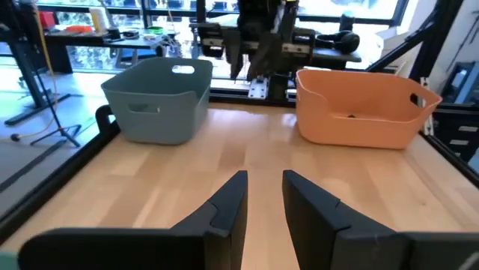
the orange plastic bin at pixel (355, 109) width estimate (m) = 0.26
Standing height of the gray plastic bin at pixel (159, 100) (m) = 0.12
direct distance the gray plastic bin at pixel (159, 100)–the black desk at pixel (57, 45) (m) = 1.98
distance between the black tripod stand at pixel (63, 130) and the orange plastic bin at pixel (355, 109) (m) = 2.37
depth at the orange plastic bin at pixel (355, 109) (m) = 0.64
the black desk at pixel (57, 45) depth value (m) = 1.83
